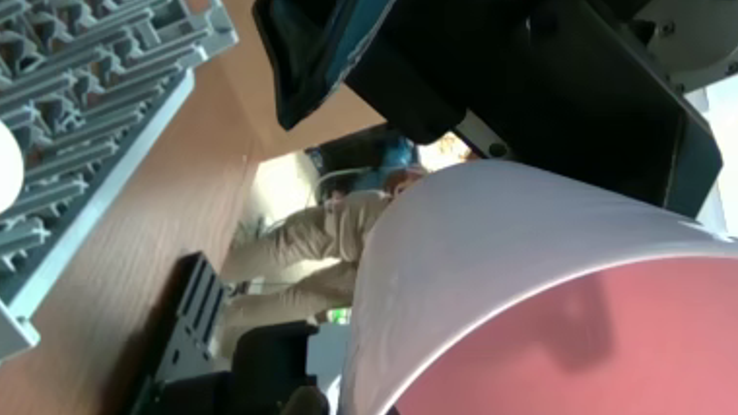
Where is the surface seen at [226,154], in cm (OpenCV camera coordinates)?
(-19.7, -7.3, 85.9)

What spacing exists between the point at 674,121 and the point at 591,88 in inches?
1.00

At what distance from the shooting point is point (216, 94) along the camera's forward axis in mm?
877

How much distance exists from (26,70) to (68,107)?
45 mm

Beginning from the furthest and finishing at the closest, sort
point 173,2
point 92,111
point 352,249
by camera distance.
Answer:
1. point 352,249
2. point 173,2
3. point 92,111

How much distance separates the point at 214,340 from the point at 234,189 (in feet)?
0.859

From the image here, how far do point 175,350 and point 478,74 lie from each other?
1.472 ft

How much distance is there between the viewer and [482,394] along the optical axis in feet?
0.424

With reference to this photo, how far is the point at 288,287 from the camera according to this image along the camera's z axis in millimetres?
2041

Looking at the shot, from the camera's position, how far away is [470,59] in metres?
0.196

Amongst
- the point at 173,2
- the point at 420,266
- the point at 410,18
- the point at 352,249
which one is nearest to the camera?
the point at 420,266

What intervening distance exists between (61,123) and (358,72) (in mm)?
391

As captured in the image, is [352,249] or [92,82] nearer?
[92,82]

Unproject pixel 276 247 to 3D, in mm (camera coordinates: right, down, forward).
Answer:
(-304, 129, 2058)

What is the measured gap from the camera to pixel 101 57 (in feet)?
1.863

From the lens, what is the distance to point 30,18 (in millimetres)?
495

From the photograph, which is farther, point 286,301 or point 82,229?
point 286,301

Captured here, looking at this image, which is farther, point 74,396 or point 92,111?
point 92,111

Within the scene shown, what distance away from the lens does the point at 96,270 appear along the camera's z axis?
0.524m

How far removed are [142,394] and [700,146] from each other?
0.451m

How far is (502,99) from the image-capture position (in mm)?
199

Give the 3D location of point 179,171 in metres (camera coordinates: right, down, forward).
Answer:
(-0.218, -0.041, 0.715)

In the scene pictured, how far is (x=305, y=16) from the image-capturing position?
0.543 feet
